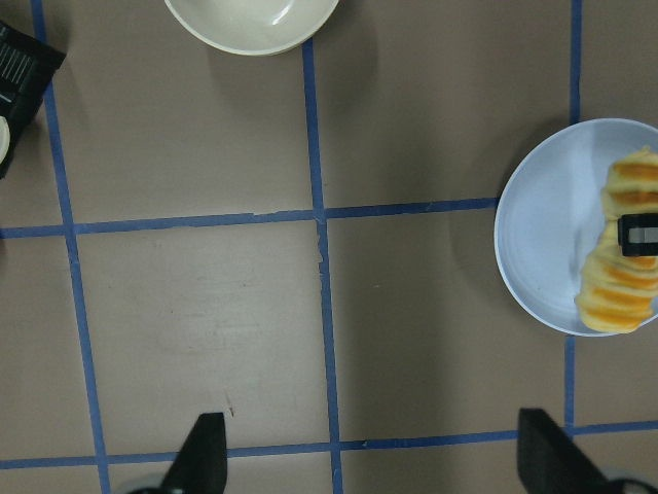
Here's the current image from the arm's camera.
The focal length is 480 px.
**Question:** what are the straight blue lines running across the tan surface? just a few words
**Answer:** strips of blue tape

**Question:** depth of the spot at (x=428, y=265)
**Answer:** Looks like 46.4 cm.

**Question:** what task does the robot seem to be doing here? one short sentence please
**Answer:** it looks like a robot is picking up a piece of bread from a plate or putting it down there.

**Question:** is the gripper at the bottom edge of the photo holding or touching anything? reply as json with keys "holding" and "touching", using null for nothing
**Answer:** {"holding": null, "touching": null}

**Question:** distance from camera to the spot located at (x=206, y=309)?
**Answer:** Close to 46.9 cm.

**Question:** Please tell me the depth of the spot at (x=467, y=265) as seen from the camera.
**Answer:** 46.5 cm, roughly.

